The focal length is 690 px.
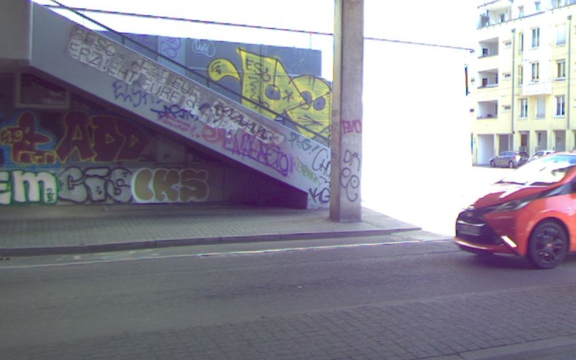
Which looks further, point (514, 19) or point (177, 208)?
point (514, 19)

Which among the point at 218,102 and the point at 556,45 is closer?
the point at 218,102

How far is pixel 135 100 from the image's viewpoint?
14.1 metres

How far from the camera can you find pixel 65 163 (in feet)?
51.3

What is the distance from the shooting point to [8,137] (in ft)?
50.1

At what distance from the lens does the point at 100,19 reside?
1570 cm

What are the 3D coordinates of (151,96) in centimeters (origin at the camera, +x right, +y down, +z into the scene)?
(-257, -158, 1420)

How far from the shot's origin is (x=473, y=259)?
870cm

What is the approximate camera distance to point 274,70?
1686cm

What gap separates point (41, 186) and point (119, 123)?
1937 mm

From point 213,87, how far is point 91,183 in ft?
10.7

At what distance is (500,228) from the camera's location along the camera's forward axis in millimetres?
8912

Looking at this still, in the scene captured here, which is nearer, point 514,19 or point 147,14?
point 147,14

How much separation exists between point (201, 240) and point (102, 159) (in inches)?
193

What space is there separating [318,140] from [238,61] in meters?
2.87

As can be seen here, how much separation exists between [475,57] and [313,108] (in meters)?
42.1

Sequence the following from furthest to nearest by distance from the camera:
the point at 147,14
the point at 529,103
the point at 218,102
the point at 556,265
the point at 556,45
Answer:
the point at 529,103 > the point at 556,45 > the point at 147,14 > the point at 218,102 > the point at 556,265

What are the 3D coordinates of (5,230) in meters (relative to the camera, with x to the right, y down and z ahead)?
(-4.34, 0.73, 12.15)

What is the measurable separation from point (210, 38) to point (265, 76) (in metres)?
1.51

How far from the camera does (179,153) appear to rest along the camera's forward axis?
16.3 m

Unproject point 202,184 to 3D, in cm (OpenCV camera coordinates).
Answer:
(-186, 8, 1649)

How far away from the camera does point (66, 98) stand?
15548mm

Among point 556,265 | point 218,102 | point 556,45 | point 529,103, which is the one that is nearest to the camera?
point 556,265
